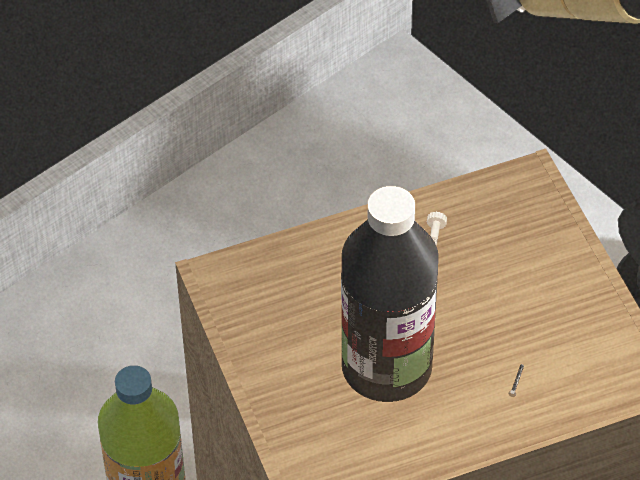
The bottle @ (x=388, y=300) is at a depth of 1.4 m.
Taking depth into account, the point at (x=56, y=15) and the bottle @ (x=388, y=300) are 2.3 m apart.
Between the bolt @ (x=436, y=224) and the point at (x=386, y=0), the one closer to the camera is the bolt @ (x=436, y=224).
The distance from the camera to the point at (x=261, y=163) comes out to 2.2 m.
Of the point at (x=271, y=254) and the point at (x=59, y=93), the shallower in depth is the point at (x=271, y=254).
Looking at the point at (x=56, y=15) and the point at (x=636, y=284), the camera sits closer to the point at (x=636, y=284).
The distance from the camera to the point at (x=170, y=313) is 2.1 m.
